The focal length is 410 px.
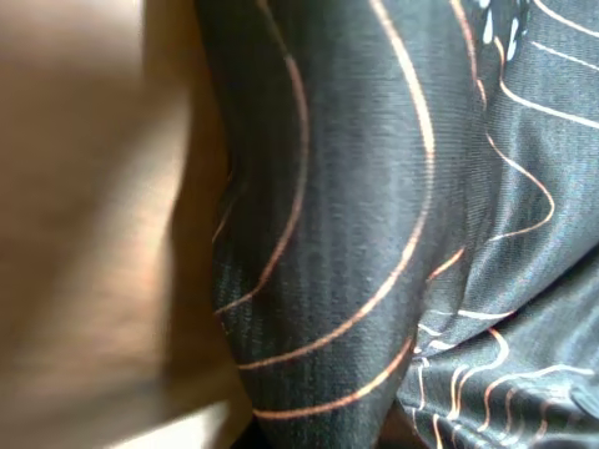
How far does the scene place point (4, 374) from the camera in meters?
0.071

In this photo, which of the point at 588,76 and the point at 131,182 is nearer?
the point at 131,182

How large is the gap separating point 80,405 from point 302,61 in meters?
0.074

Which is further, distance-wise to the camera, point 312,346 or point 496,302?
point 496,302

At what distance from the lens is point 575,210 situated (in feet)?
0.498

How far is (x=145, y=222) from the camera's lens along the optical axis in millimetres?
73

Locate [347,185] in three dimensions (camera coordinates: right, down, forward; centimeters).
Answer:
(0.9, -0.7, 7.0)

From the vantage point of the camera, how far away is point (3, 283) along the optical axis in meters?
0.067

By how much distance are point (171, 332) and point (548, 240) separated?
0.473 ft

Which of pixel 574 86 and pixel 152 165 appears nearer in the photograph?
pixel 152 165

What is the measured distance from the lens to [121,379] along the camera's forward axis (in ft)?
0.264

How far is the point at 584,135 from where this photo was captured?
5.83 inches

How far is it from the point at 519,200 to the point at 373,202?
106mm

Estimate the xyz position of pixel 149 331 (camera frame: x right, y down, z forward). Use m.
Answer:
(-0.029, 0.020, 0.080)

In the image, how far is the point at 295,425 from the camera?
0.061m

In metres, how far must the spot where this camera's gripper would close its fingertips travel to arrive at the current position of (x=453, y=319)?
0.075

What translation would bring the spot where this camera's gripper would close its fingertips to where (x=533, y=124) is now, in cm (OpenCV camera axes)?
(7.9, -7.1, 4.7)

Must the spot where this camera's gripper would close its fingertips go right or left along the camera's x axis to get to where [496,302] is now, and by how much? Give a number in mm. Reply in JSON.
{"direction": "right", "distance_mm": 71}

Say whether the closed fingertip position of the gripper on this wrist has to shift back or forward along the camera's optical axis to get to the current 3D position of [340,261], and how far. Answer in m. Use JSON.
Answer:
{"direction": "back", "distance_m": 0.024}

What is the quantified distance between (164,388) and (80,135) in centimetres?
5.2

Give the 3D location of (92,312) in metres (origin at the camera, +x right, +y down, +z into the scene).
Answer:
(-0.036, 0.015, 0.074)

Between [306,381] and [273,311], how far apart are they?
13 millimetres

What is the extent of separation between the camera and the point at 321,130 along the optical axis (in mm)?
69

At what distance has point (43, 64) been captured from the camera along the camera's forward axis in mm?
60
